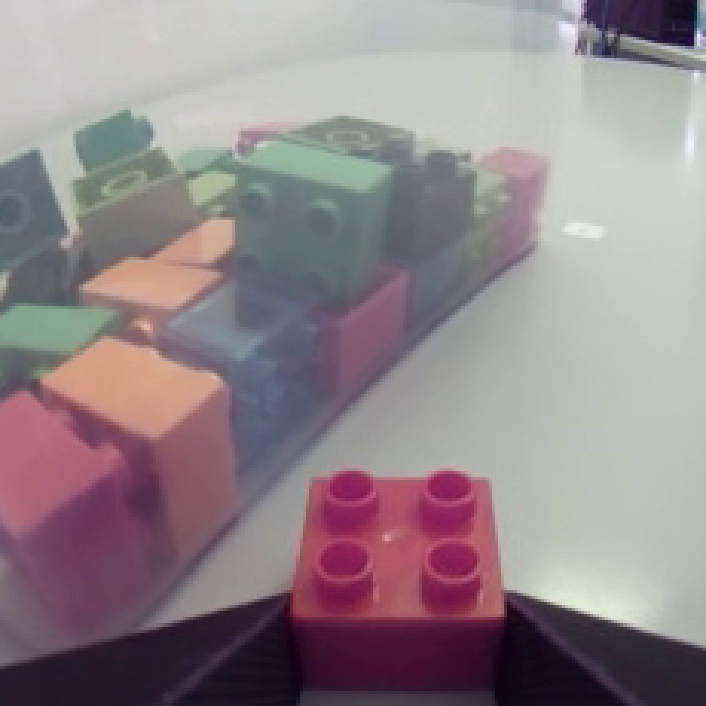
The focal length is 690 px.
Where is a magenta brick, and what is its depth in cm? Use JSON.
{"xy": [401, 588], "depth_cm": 10.2}
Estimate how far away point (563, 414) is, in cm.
16.7
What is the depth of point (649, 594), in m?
0.121
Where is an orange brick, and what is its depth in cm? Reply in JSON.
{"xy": [151, 401], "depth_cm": 10.4}
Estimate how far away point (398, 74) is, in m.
0.127
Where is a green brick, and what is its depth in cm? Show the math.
Pixel: (313, 200)
Edge pixels: (294, 294), (323, 150)
Span in pixels = √((323 − 294)² + (294 − 150)²) = 147 px
Physical span ≈ 2.8 cm
Distance from the camera = focal length × physical span / span in pixels = 690 × 2.8 / 147 = 13.1 cm
